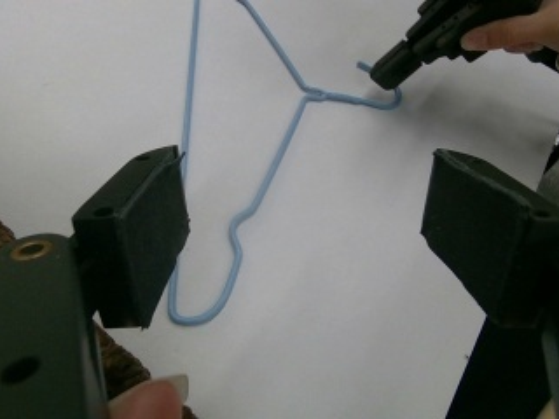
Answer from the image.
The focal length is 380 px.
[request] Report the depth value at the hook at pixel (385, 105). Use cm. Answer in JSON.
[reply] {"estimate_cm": 35.6}
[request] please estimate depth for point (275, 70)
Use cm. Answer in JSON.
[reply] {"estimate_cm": 34.4}
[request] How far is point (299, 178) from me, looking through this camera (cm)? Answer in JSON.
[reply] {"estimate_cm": 28.8}
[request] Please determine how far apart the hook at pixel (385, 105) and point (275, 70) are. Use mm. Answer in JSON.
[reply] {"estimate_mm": 108}
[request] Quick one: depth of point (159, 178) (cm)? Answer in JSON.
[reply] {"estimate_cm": 9.4}
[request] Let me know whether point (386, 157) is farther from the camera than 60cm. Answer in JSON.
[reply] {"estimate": false}
